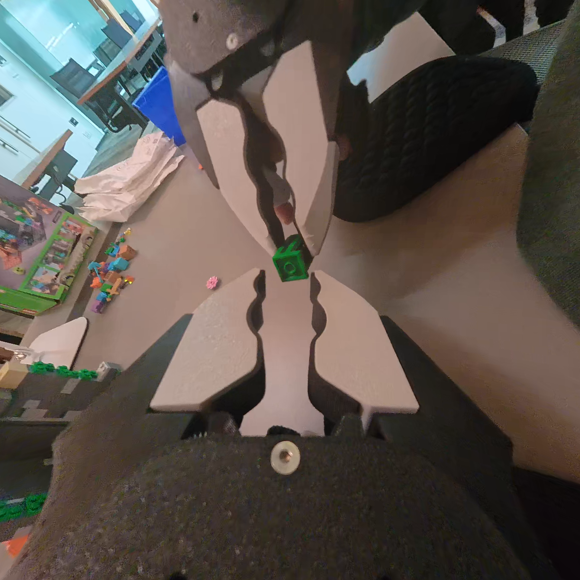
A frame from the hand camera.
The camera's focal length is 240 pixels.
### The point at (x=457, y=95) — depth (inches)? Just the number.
7.9

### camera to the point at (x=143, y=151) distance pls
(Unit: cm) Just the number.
50.2

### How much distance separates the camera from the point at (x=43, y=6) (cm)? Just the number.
382.5

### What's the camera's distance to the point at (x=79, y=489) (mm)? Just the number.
47

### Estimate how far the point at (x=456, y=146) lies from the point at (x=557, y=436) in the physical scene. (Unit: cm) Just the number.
19.0

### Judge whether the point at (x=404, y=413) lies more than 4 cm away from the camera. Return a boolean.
true

